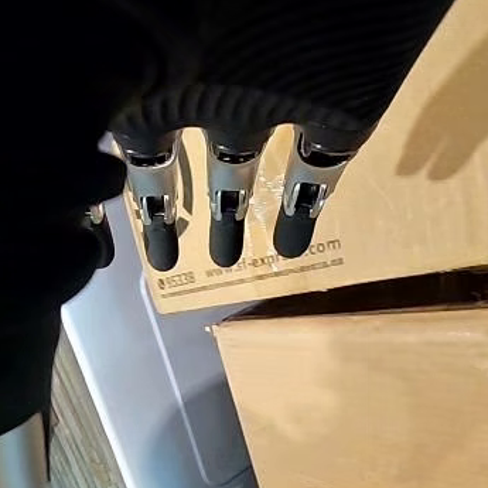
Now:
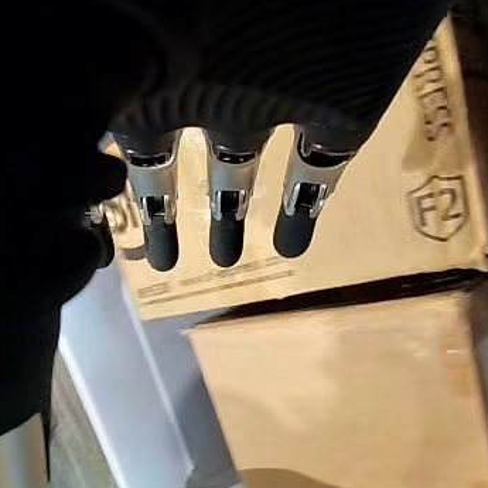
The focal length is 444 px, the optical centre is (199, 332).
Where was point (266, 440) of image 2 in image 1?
[295, 447]
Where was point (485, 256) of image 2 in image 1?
out of view
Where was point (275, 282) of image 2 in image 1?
[318, 272]
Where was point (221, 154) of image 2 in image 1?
on the gripper
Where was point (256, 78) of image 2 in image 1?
on the gripper
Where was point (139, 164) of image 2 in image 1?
on the gripper
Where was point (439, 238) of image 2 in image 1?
out of view
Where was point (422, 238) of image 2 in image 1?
out of view
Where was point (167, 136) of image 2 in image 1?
on the gripper
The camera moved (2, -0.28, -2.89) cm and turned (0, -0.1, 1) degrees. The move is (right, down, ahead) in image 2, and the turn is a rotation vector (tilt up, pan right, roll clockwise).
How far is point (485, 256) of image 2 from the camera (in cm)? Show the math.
Same point in image 1: out of view, so can't triangulate
Depth ≈ 20.6 cm
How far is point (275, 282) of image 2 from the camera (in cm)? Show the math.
Same point in image 1: (318, 272)
Lens distortion: small
Without the rotation = (318, 272) rotated by (0, 0.1, -1) degrees = (318, 270)
Disparity in x = 318 - 275 = 43 px
Pixels from centre = 318 - 199 = 119 px
Depth = (focal length × move right - pixels from centre × move ahead) / disparity = (444 × 2 - 119 × (-2.89)) / 43 = (888 - (-343.91)) / 43 = 1231.91 / 43 = 28.6 cm
